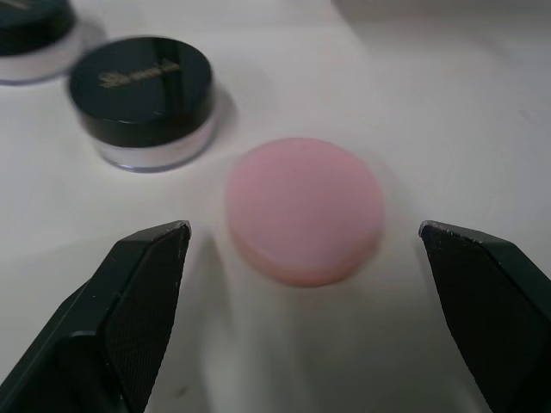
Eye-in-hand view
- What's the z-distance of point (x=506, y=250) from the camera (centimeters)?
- It's roughly 7.2 centimeters from the lens.
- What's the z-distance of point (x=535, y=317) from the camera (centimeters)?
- It's roughly 5.9 centimeters from the lens.
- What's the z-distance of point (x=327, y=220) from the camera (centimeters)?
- It's roughly 12.1 centimeters from the lens.
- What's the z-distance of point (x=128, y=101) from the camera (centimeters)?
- It's roughly 12.6 centimeters from the lens.
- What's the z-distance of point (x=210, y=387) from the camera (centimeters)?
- It's roughly 10.5 centimeters from the lens.
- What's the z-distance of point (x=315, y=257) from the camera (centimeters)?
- It's roughly 11.5 centimeters from the lens.
